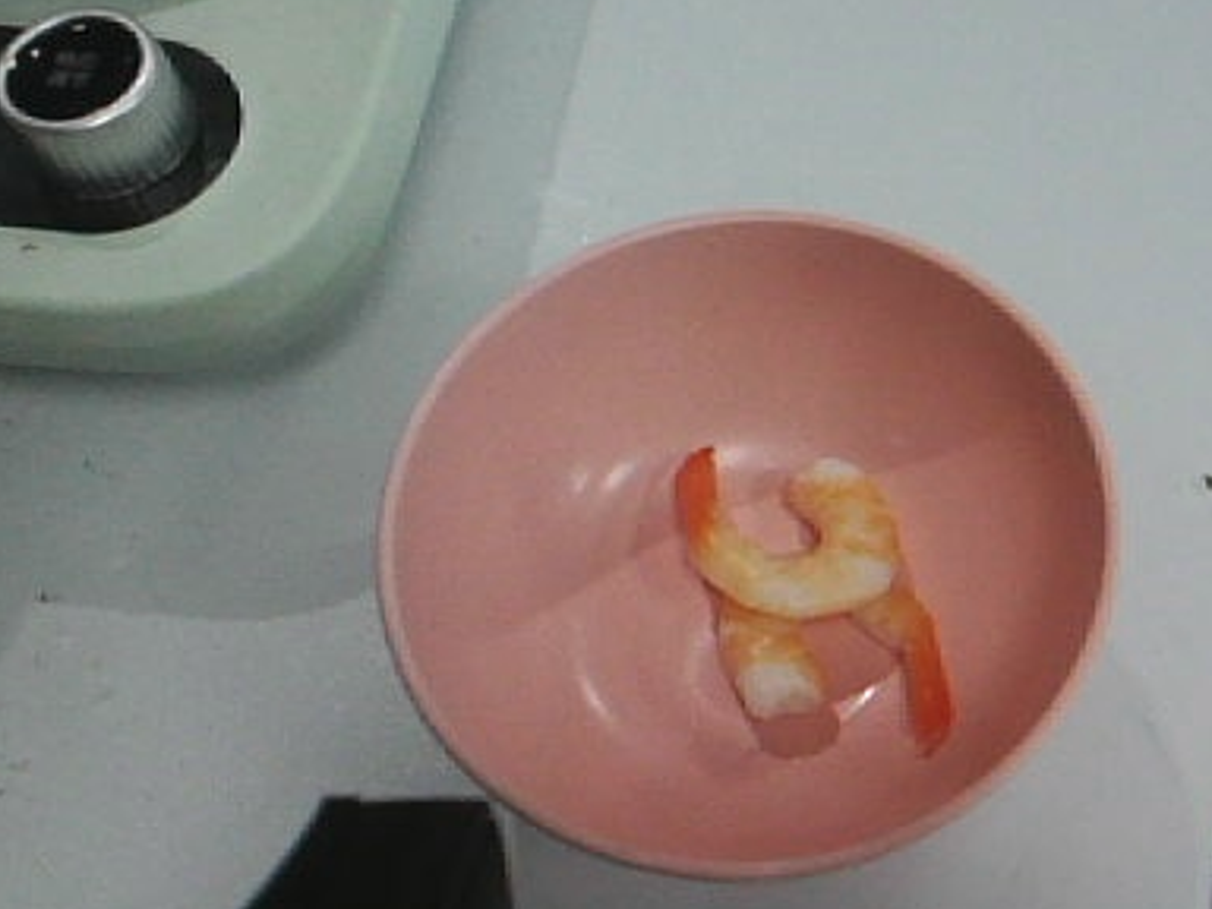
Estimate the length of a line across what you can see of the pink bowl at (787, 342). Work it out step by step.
Actual size ≈ 13.2 cm
Edge pixels: (380, 546), (1112, 546)
Apparent size = 1112 − 380 = 732 px
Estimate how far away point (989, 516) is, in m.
0.320
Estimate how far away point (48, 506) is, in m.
0.352
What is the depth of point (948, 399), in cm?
32.5
